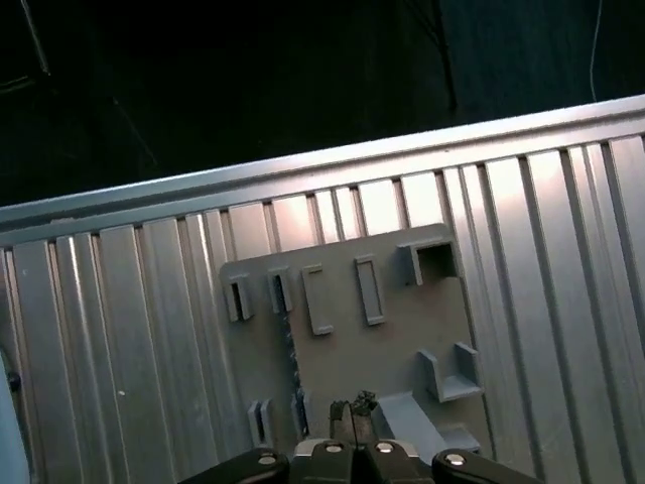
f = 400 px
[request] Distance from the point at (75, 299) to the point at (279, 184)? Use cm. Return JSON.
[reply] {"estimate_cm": 21.1}
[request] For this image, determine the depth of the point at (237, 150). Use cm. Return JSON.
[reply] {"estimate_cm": 116.7}
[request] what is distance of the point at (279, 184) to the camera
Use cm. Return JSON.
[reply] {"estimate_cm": 36.2}
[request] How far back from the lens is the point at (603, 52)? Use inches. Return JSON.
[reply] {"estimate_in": 48.1}
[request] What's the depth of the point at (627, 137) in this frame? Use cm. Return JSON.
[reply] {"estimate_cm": 36.9}
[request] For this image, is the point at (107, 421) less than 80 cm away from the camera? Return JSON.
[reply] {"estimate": true}
